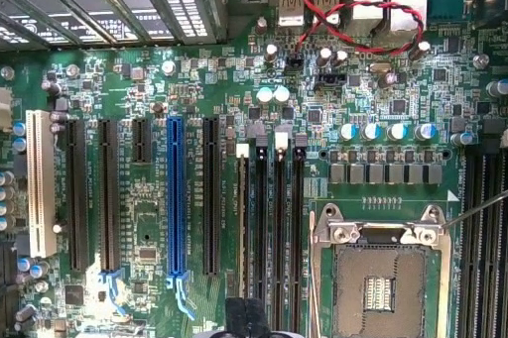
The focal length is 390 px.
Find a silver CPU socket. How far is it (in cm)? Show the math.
Position in the image: (381, 287)
Opposite edges: (311, 273), (449, 276)
Span in the image = √((449 − 311)² + (276 − 273)²) = 138 px
Real span ≈ 7.7 cm
Distance = focal length × real span / span in the image = 390 × 7.7 / 138 = 21.8 cm
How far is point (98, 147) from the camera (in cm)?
23.0
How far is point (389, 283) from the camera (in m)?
0.22
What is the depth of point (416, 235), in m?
0.21
